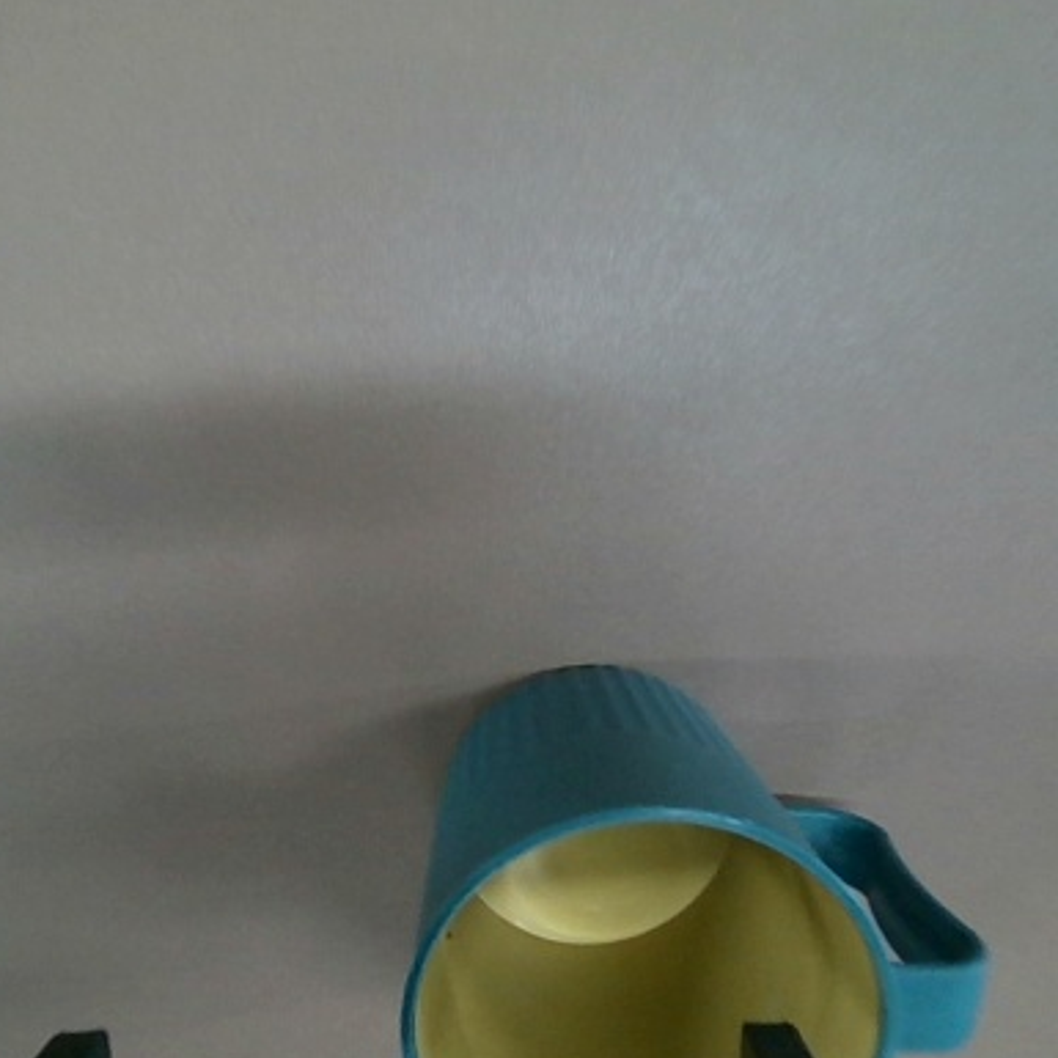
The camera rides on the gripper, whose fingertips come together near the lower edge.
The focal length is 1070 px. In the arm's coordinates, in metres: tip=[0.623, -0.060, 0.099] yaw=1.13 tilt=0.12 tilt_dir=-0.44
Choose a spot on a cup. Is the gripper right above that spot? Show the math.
Cup: at (647, 954)
Where the gripper would land: (431, 1014)
Offset right in the picture ≈ 0.047 m
Offset up in the picture ≈ -0.032 m (measured parallel to the ground, though from here the point appears above the landing spot)
Picture right, in the arm's axes = (cos(yaw), sin(yaw)) = (cos(1.13), sin(1.13)) = (0.427, 0.904)
Picture up, in the arm's axes = (-sin(yaw), cos(yaw)) = (-0.904, 0.427)
Move = offset right * picture right + offset up * picture up = 0.047 * (0.427, 0.904) + (-0.032) * (-0.904, 0.427) = (0.049, 0.029) m
New position = tip + move = (0.623, -0.060) + (0.049, 0.029) = (0.672, -0.031) m
Length of the move = sqrt(0.049^2 + 0.029^2) = 0.057 m
Lined up (within 0.02 m)? 0.057 >= 0.02, so no
